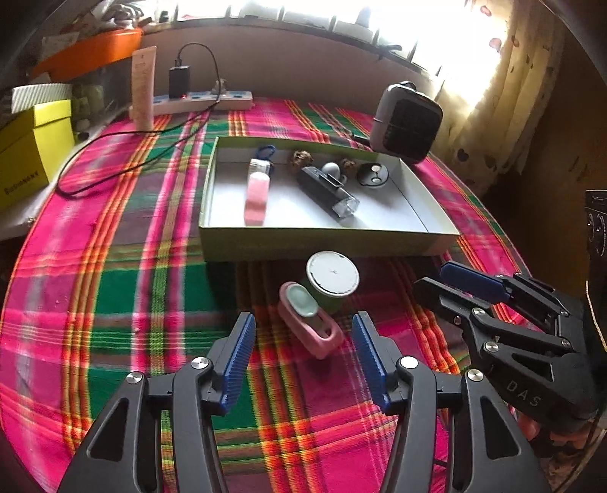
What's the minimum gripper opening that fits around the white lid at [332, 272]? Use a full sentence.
A gripper closing on the white lid at [332, 272] needs an opening of about 35mm.
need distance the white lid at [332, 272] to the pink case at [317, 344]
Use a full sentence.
The vector from the white lid at [332, 272] to the pink case at [317, 344] has a length of 45mm.
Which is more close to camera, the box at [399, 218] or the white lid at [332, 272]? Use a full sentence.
From the camera's viewpoint, the closer of the box at [399, 218] and the white lid at [332, 272] is the white lid.
